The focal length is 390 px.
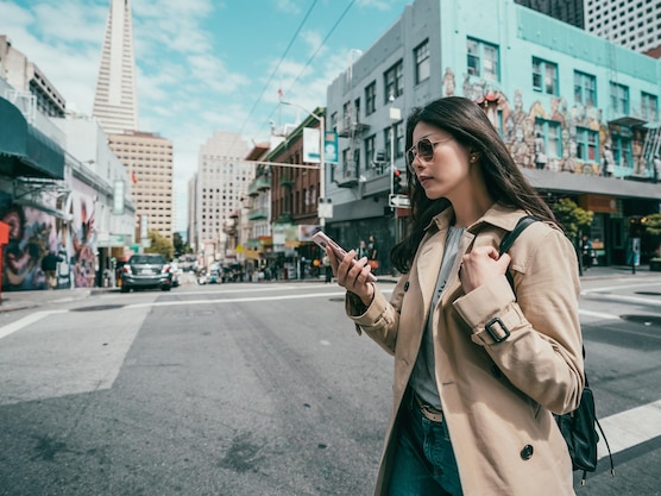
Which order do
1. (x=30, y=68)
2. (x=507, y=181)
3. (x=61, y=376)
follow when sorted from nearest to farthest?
(x=507, y=181) < (x=61, y=376) < (x=30, y=68)

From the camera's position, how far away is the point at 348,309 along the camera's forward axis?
1.69 meters

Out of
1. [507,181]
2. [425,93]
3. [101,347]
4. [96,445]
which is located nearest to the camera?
[507,181]

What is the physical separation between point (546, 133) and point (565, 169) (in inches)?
85.9

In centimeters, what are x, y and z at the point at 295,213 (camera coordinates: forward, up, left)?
(3644, 322, 326)

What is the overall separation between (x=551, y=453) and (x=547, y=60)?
2459cm

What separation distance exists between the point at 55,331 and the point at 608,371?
339 inches

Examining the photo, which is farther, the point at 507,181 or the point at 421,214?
the point at 421,214

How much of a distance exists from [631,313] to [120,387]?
9.59m

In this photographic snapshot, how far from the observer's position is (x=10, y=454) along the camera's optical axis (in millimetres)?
2825

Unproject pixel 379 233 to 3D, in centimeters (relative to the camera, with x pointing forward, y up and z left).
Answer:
(2335, 86, -295)

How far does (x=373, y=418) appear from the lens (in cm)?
344

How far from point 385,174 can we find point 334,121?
9932mm

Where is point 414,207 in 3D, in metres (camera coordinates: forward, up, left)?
(2.10, 0.22, -0.45)

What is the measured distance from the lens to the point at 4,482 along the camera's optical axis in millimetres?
2481

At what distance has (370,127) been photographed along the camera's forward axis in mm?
24131

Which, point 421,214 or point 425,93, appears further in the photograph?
point 425,93

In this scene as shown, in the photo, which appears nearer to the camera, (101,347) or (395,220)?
(101,347)

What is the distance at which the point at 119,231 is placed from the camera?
3788cm

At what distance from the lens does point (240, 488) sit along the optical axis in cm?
243

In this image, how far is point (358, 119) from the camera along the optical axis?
25262mm

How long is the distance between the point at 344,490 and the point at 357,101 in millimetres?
26178

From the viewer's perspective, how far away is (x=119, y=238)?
95.4 ft
